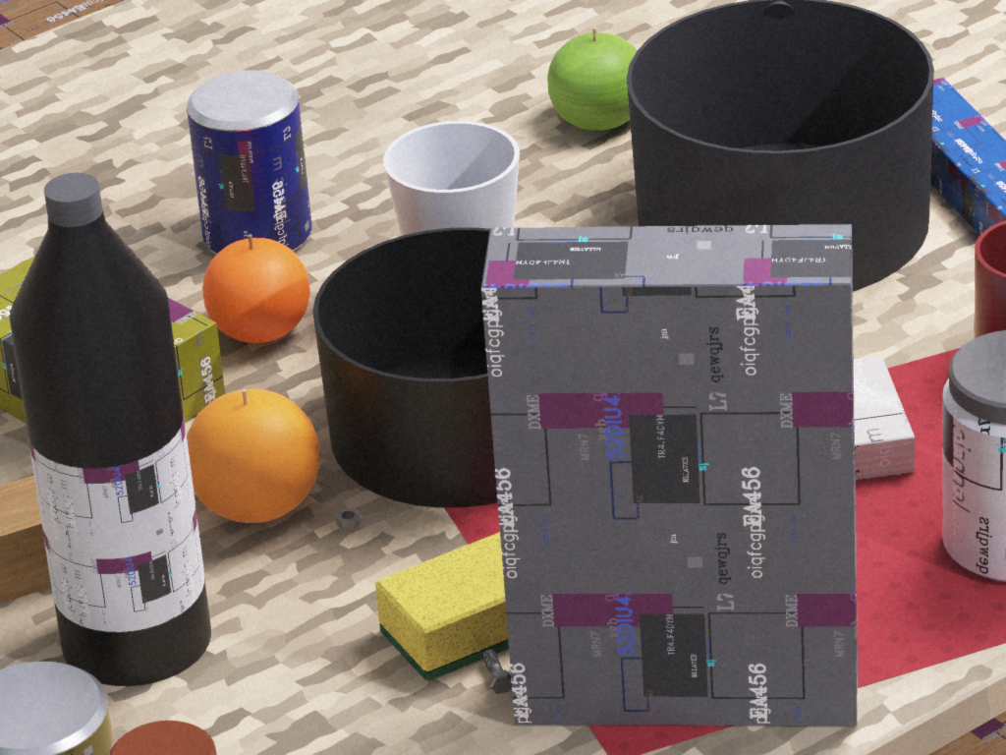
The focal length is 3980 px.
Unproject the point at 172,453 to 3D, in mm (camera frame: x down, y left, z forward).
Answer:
(43, 185, 2228)

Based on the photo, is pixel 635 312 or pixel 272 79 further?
pixel 272 79

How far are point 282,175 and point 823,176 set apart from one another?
1.189ft

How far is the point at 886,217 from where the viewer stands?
2.568 metres

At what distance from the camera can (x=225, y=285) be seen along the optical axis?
2541mm

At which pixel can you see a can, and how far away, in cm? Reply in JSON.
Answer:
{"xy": [250, 160], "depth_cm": 260.7}

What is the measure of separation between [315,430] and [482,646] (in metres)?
0.262

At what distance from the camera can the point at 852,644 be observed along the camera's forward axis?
2190 mm

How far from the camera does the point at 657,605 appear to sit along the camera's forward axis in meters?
2.185

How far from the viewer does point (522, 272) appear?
208.3 centimetres

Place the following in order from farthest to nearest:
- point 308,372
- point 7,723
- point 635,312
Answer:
point 308,372
point 7,723
point 635,312

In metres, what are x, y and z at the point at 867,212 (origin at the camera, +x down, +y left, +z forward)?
(-0.106, -0.234, 2.555)

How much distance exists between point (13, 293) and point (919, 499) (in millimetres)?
593

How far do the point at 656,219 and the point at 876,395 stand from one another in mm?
236

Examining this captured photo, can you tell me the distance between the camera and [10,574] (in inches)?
92.83

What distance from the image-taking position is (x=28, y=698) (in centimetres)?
223.4

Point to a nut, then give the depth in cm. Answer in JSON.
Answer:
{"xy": [348, 519], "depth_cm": 240.2}

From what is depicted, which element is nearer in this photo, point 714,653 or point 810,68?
point 714,653

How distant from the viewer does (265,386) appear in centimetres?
253.6
